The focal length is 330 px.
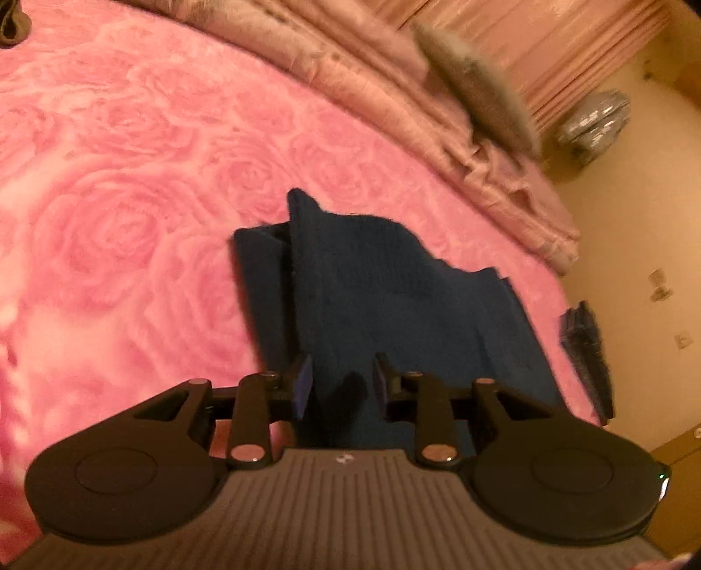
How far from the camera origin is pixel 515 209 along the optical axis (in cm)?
79.6

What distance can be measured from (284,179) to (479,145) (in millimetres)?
595

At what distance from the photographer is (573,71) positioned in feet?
4.42

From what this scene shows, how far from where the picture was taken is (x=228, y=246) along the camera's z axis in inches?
8.83

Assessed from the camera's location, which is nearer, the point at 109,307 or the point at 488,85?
the point at 109,307

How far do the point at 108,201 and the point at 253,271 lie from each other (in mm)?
116

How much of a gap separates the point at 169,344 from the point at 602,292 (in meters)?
2.13

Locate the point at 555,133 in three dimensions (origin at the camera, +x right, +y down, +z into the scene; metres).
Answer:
(1.459, -1.029, 1.733)

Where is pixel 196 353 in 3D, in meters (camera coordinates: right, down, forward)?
(-0.083, 0.039, 0.167)

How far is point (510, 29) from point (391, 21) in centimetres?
69.9

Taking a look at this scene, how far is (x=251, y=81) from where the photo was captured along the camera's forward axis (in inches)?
15.63

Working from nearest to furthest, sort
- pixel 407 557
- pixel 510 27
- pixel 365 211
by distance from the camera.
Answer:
pixel 407 557
pixel 365 211
pixel 510 27

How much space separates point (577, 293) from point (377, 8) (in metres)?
2.00

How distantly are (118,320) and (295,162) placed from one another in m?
0.27

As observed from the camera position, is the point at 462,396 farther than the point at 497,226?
No

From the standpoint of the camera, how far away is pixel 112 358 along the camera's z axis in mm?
133

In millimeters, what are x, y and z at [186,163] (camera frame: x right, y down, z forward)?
(-133, -101, 240)

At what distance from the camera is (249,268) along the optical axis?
213 mm

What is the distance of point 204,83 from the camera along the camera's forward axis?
12.78 inches

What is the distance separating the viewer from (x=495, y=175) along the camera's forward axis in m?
0.70

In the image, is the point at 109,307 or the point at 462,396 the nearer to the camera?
the point at 462,396

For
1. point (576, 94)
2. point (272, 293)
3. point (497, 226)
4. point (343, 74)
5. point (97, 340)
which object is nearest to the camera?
point (97, 340)

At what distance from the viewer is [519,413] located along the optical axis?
7.6 cm
